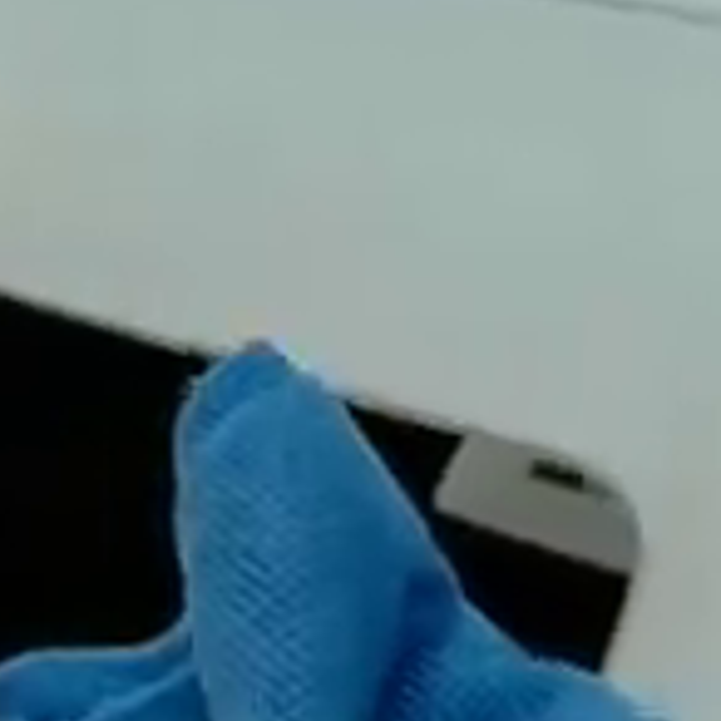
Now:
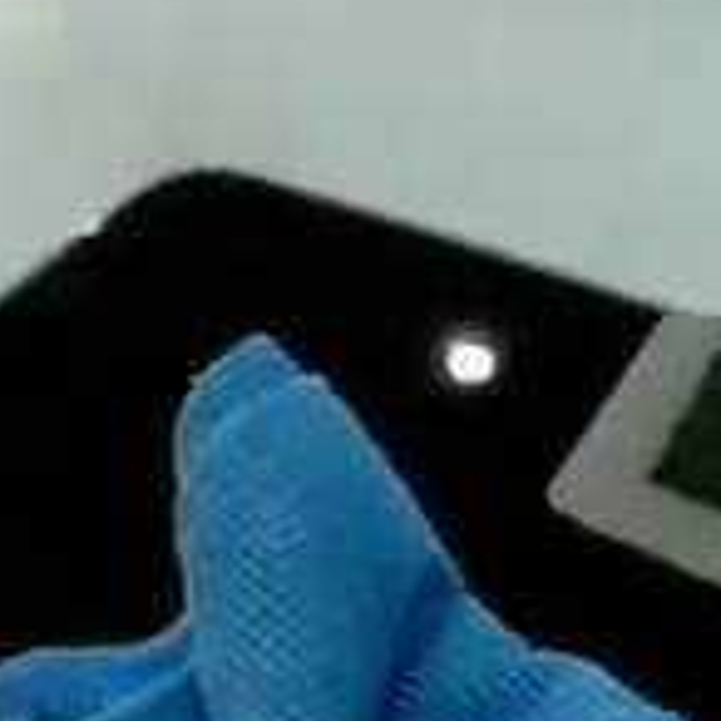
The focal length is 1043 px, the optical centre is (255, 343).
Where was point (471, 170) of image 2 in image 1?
[48, 210]
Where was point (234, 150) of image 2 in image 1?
out of view
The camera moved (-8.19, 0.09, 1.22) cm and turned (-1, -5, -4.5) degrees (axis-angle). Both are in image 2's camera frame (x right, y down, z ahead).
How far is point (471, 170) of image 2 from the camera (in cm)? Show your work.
In image 1: (48, 210)
Lens distortion: small
Without the rotation = (48, 210) rotated by (1, 5, 4.5) degrees = (152, 181)
Disparity in x = 152 - 471 = -319 px
Pixels from centre = 152 - 255 = -103 px
Depth = (focal length * move right - pixels from centre * move ahead) / disparity = (1043 * (-8.19) - (-103) * 1.22) / (-319) = (-8542.17 - (-125.66)) / (-319) = -8416.51 / (-319) = 26.4 cm
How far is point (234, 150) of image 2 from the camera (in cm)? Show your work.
In image 1: out of view, so can't triangulate
Depth ≈ 27.6 cm
